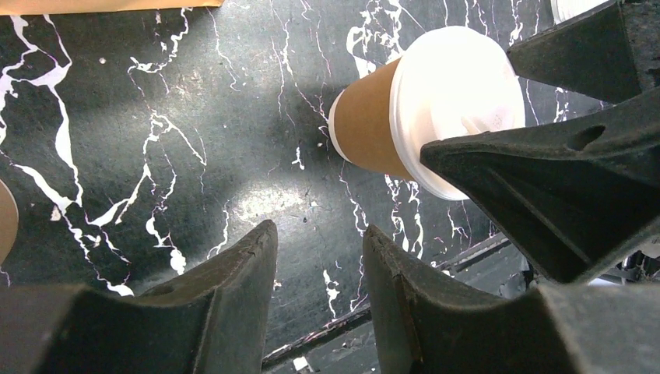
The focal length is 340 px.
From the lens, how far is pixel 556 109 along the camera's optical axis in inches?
15.23

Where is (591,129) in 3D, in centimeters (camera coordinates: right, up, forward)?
(7.1, 1.6, 8.8)

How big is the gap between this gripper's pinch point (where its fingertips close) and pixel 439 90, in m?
0.087

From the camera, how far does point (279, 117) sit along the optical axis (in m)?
0.226

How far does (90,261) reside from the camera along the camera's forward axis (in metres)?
0.182

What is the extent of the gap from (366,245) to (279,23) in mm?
160

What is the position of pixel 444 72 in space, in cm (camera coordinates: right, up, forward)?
(5.8, 5.6, 16.0)

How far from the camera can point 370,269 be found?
4.82 inches

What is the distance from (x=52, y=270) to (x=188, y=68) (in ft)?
0.432

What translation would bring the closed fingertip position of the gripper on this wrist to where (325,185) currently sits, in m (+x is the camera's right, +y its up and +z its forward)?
(0.004, 0.021, 0.100)

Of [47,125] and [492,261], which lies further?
[492,261]

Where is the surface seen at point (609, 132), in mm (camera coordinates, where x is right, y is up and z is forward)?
(68, 14, 80)

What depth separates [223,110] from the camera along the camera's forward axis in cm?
20.8

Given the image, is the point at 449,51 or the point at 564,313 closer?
the point at 564,313

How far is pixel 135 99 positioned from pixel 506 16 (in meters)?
0.340

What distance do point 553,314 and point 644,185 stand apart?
8.1 cm

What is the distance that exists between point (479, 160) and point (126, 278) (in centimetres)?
19.4

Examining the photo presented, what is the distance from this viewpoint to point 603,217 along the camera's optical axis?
10.5 cm

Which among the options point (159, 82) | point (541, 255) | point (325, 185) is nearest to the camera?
point (541, 255)

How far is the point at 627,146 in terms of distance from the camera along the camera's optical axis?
7.3 cm

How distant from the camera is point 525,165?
114 mm

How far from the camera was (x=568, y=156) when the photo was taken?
0.089 m

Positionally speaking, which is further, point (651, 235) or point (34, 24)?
point (34, 24)

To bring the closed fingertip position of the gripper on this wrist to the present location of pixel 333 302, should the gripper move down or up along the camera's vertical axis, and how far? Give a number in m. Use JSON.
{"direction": "down", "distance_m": 0.070}

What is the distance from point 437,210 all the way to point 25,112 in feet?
0.969

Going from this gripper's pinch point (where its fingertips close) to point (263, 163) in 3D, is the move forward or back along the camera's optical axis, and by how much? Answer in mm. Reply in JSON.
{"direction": "forward", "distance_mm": 74}

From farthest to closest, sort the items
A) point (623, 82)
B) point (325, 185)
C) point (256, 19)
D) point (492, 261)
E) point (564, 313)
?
point (492, 261)
point (325, 185)
point (256, 19)
point (623, 82)
point (564, 313)
